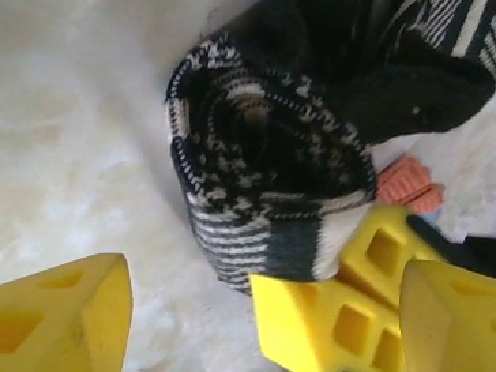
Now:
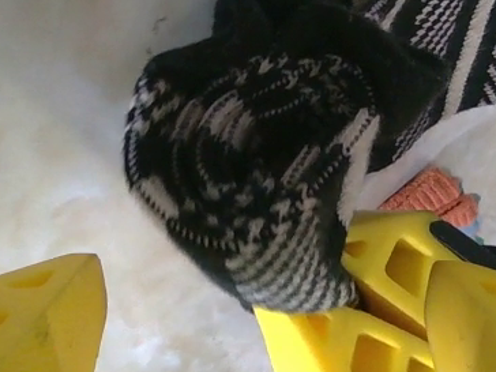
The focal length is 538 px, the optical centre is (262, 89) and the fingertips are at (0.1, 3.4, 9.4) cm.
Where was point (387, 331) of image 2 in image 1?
[366, 304]
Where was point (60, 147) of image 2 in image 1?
[116, 116]
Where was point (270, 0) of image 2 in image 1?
[307, 7]
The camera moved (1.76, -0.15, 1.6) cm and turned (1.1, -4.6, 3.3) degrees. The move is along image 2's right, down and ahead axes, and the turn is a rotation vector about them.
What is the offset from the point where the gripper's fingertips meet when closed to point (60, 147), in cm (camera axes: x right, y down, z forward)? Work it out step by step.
Same point in image 1: (116, 116)
Lens distortion: small
Corrected for the turn = (116, 116) rotated by (-1.1, 4.6, -3.3) degrees = (163, 133)
Shift in x = 163 − 60 = 103 px
Pixels from centre = 163 − 262 = -99 px
Depth = (focal length × move right − pixels from centre × move ahead) ÷ shift = (538 × 1.76 − (-99) × 1.6) ÷ 103 = (946.88 − (-158.4)) ÷ 103 = 1105.28 ÷ 103 = 10.7 cm
Right of the camera = (x − centre x) × depth ÷ focal length = (60 − 262) × 10.7 ÷ 538 = -4.0 cm
Down from the camera = (y − centre y) × depth ÷ focal length = (147 − 89) × 10.7 ÷ 538 = 1.2 cm
From the fingertips = (right, down, depth) − fingertips = (-4.0, 1.2, 10.7) − (0.1, 3.4, 9.4) = (-4.1, -2.2, 1.3) cm
Is that point where the fingertips would close? no
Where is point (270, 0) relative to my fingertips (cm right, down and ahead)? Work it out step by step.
Same point in image 1: (307, 7)
Lens distortion: small
Corrected for the turn = (307, 7) rotated by (-1.1, 4.6, -3.3) degrees = (346, 13)
Shift in x = 346 − 270 = 76 px
Pixels from centre = 346 − 262 = 84 px
Depth = (focal length × move right − pixels from centre × move ahead) ÷ shift = (538 × 1.76 − 84 × 1.6) ÷ 76 = (946.88 − 134.4) ÷ 76 = 812.48 ÷ 76 = 10.7 cm
Right of the camera = (x − centre x) × depth ÷ focal length = (270 − 262) × 10.7 ÷ 538 = 0.2 cm
Down from the camera = (y − centre y) × depth ÷ focal length = (0 − 89) × 10.7 ÷ 538 = -1.8 cm
From the fingertips = (right, down, depth) − fingertips = (0.2, -1.8, 10.7) − (0.1, 3.4, 9.4) = (0.1, -5.2, 1.3) cm
Is that point where the fingertips would close? no
